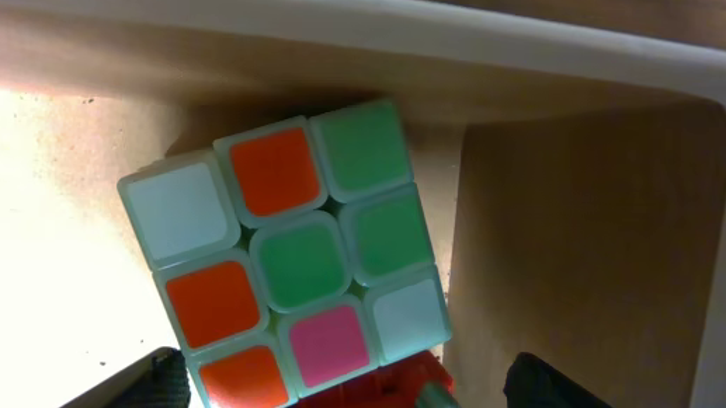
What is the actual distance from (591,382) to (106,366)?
136 millimetres

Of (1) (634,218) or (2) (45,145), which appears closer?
(1) (634,218)

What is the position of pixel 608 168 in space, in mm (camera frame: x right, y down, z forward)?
(51, -7, 97)

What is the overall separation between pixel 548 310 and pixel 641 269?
0.097 feet

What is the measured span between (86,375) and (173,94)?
9.0 centimetres

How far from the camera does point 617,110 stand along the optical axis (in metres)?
0.09

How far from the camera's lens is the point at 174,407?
87 mm

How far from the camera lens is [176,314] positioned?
3.38 inches

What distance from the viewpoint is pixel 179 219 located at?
84 mm

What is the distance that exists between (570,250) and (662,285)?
24mm

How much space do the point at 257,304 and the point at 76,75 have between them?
0.07 metres

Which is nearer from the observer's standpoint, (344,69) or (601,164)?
(344,69)

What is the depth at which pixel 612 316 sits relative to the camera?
3.74 inches

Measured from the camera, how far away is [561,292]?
0.11m

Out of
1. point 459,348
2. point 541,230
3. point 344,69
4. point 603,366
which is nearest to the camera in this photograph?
point 344,69

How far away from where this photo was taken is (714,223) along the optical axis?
7.7 cm

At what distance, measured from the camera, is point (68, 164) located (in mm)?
128

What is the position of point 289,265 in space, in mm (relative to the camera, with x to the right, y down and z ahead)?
(-15, 12, 90)

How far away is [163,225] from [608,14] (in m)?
0.17

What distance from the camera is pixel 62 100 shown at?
126 mm

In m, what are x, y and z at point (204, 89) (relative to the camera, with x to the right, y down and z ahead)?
(-0.040, -0.029, 0.115)

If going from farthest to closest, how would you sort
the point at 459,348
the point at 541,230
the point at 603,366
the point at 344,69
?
1. the point at 459,348
2. the point at 541,230
3. the point at 603,366
4. the point at 344,69

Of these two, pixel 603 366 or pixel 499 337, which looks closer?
pixel 603 366
